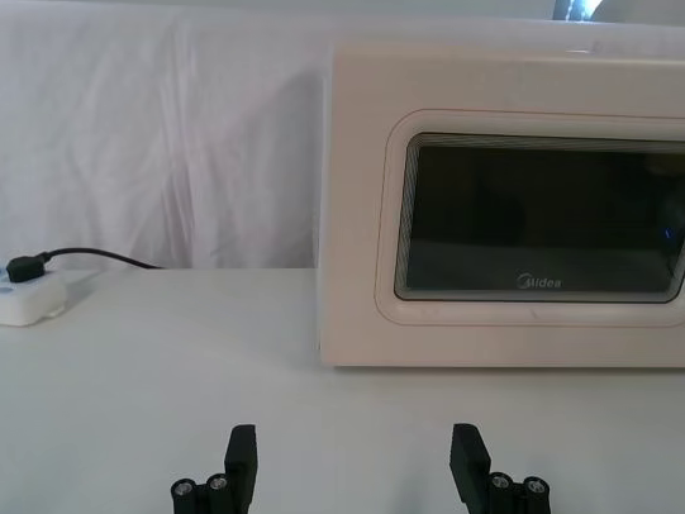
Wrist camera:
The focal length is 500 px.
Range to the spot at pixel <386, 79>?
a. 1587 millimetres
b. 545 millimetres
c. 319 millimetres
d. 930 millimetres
c
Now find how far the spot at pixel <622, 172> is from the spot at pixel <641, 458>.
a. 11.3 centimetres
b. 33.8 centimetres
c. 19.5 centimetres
c
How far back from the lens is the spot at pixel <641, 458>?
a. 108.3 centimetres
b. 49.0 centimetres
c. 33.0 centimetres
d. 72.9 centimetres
c
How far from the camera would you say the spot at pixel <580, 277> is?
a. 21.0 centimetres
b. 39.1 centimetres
b
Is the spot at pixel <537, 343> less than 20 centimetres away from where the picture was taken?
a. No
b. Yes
a
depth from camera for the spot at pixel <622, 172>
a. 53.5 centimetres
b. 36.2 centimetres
b
